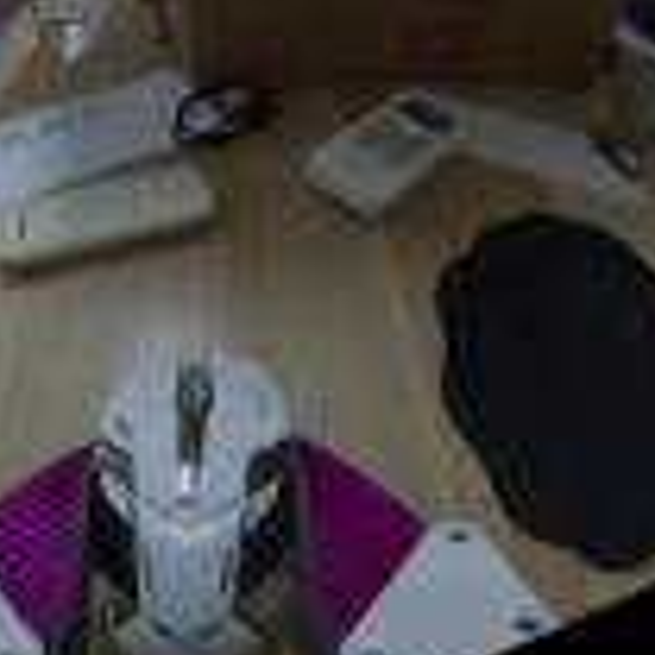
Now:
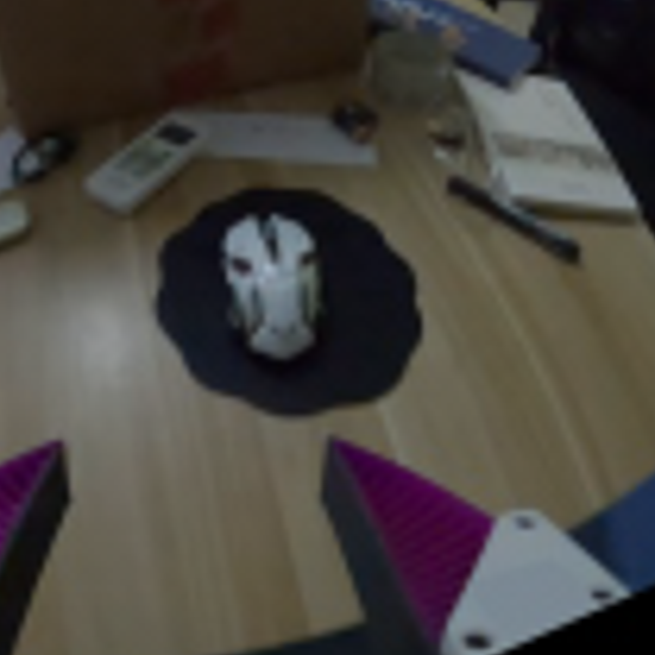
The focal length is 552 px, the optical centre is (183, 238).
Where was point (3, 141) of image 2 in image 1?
[156, 86]
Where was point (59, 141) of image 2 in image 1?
[253, 95]
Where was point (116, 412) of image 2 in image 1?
hidden
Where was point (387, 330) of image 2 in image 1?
out of view
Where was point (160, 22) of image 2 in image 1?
out of view
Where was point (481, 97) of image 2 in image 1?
out of view
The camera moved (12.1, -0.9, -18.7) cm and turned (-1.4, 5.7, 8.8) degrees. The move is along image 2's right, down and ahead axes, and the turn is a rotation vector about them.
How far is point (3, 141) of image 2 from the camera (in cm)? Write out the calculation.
Same point in image 1: (156, 86)
Lens distortion: too large to triangulate
Estimated depth ~ 58.5 cm
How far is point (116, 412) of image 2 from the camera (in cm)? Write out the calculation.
Same point in image 1: hidden, so can't triangulate
Estimated depth ~ 36.0 cm
